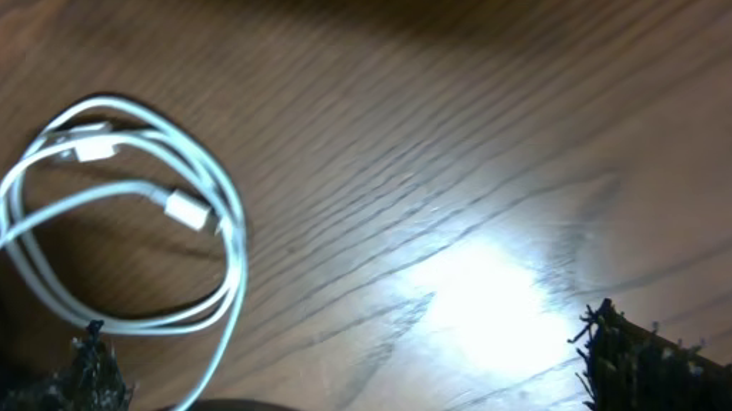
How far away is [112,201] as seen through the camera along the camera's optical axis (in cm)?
19.4

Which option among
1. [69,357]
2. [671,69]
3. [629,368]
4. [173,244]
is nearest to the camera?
[629,368]

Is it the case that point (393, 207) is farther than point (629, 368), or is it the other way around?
point (393, 207)

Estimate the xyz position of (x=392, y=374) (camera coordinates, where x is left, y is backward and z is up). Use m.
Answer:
(-0.012, -0.215, -0.079)

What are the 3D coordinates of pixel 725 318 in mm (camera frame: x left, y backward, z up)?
(-149, -198, -47)

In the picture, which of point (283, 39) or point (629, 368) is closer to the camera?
point (629, 368)

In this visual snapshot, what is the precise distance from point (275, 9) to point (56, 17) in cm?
8.5

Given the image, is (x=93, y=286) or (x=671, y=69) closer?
(x=671, y=69)

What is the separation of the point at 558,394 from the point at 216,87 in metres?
0.200

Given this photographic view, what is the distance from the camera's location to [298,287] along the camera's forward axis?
8.01 inches

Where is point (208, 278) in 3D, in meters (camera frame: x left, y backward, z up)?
(0.071, -0.204, -0.033)

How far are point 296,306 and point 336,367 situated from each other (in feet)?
0.120

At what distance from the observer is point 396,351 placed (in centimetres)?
21.2

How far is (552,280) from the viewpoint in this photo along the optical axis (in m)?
0.196

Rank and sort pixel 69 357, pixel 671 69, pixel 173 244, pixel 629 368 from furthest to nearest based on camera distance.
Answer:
pixel 69 357 → pixel 173 244 → pixel 671 69 → pixel 629 368

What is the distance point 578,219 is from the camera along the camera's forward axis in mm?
187

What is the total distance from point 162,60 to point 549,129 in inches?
5.86

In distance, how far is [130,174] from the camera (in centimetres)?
18.9

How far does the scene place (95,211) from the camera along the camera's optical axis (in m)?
0.196

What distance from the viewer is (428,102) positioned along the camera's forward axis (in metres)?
0.175

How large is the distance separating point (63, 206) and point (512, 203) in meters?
0.189

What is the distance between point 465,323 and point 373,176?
0.077 m

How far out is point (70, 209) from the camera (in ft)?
0.641
